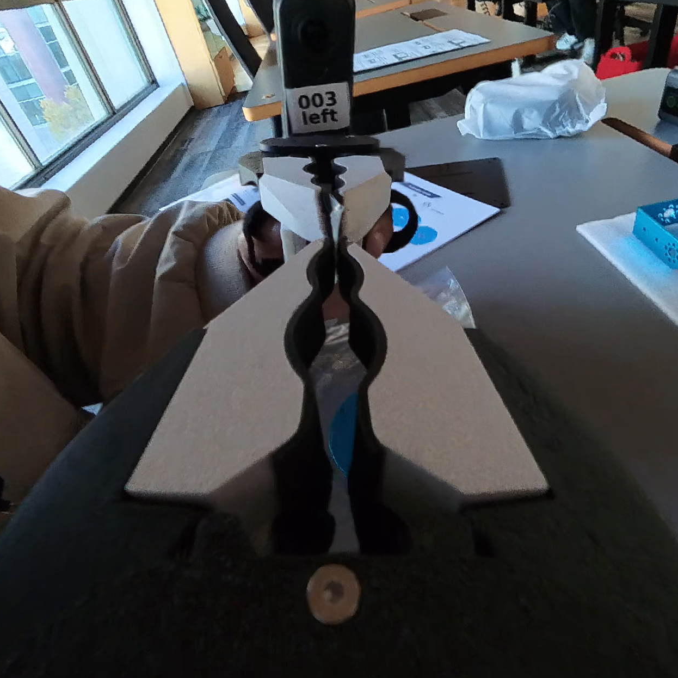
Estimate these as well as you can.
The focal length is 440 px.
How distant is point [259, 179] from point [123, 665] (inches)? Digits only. 7.3
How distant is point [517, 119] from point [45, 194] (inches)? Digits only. 22.0
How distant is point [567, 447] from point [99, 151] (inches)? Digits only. 134.1
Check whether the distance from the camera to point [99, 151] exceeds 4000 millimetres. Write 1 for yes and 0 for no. 0
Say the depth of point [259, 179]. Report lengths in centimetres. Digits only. 19.7
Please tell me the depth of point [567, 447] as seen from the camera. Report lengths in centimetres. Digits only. 7.2
